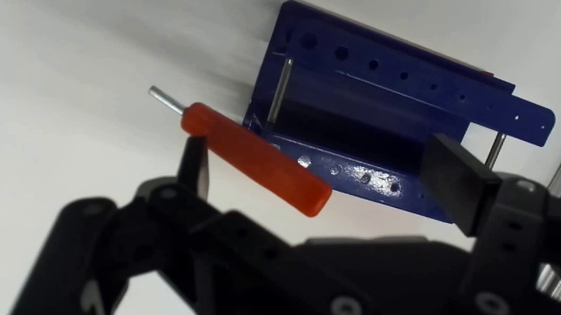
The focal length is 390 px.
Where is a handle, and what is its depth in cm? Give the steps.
Pixel: (272, 169)
Opposite edges: (244, 173), (265, 141)
Size in pixels = √((265 − 244)² + (173 − 141)²) = 38 px
Physical size ≈ 1.8 cm
Distance = focal length × physical size / size in pixels = 390 × 1.8 / 38 = 18.5 cm
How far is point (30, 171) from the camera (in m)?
0.348
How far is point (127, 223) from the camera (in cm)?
10.9
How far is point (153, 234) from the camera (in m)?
0.112
